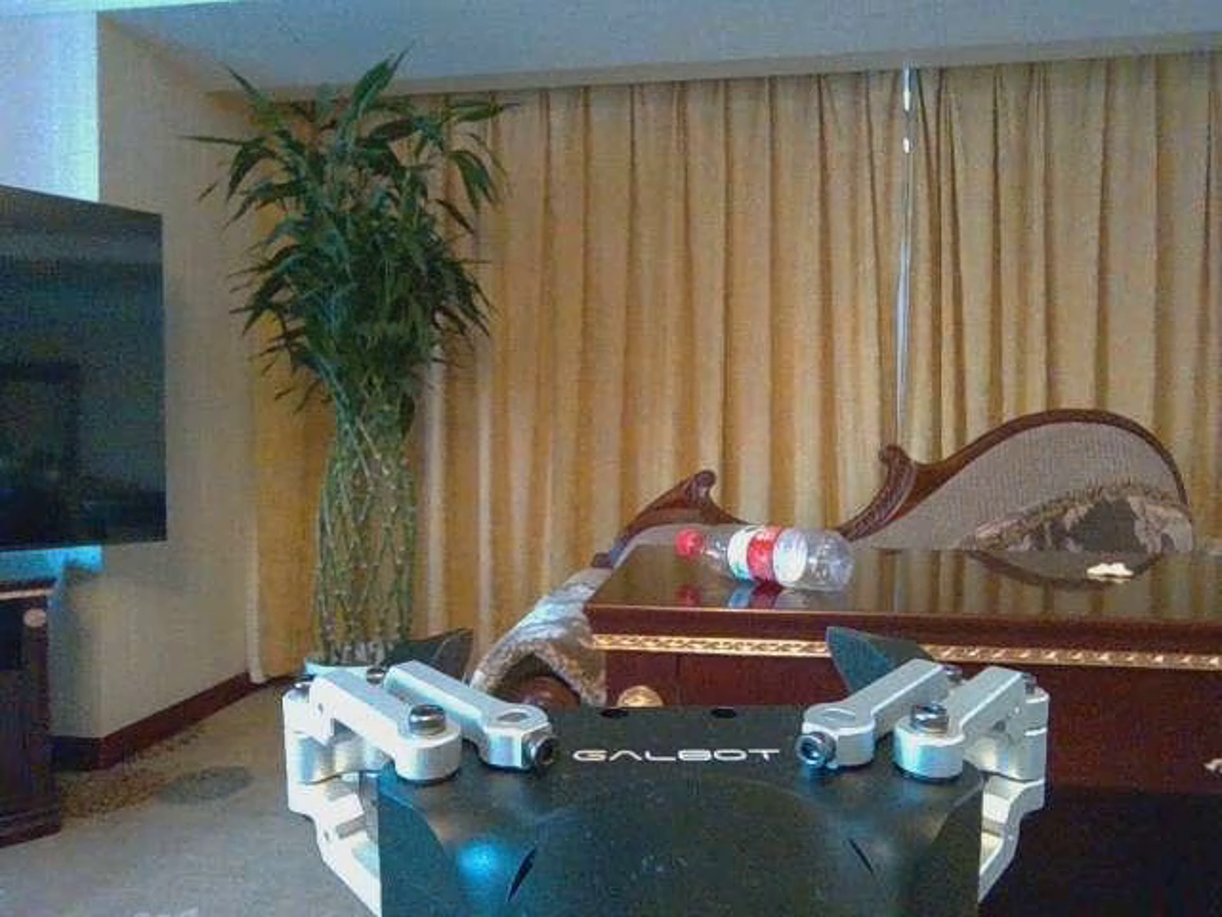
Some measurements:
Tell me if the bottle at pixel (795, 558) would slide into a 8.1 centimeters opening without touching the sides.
yes

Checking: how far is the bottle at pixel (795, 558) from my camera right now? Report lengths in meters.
0.774 meters

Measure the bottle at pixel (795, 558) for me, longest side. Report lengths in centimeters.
19.8 centimeters

